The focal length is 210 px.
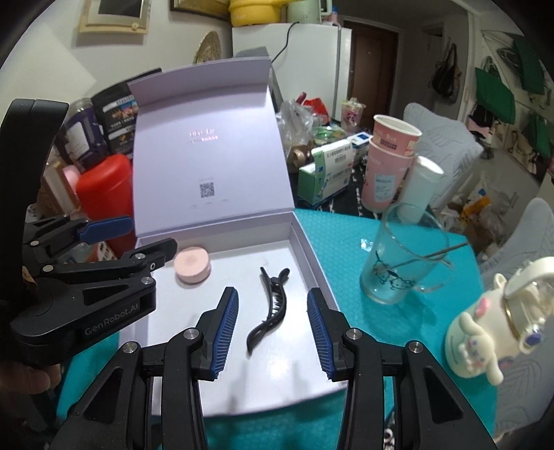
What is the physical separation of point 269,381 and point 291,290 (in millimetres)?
117

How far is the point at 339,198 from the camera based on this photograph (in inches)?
16.31

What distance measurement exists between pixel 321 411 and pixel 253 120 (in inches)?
14.88

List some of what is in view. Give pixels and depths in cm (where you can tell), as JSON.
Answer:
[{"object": "white character bottle", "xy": [499, 322]}, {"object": "teal mat", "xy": [346, 242], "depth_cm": 31.5}, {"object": "spoon", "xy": [444, 251], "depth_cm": 16.5}, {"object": "box", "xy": [304, 247], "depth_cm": 25.9}]

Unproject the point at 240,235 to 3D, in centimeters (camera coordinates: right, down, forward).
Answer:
(-4.4, -0.1, 29.1)

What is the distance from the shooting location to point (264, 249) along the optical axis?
0.308 m

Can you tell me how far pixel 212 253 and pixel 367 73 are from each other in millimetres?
3863

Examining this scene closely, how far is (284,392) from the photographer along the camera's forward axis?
0.176 metres

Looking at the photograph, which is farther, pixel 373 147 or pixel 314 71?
pixel 314 71

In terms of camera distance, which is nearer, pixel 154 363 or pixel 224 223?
pixel 154 363

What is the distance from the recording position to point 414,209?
8.48 inches

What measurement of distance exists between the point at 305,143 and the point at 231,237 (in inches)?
10.25

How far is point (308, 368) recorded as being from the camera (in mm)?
194

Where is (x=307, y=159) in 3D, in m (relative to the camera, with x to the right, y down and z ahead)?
(0.074, -0.163, 0.426)

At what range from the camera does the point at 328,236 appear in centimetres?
32.3

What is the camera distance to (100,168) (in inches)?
8.65

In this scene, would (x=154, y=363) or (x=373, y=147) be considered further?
(x=373, y=147)

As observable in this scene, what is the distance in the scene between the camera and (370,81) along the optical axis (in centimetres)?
259.2
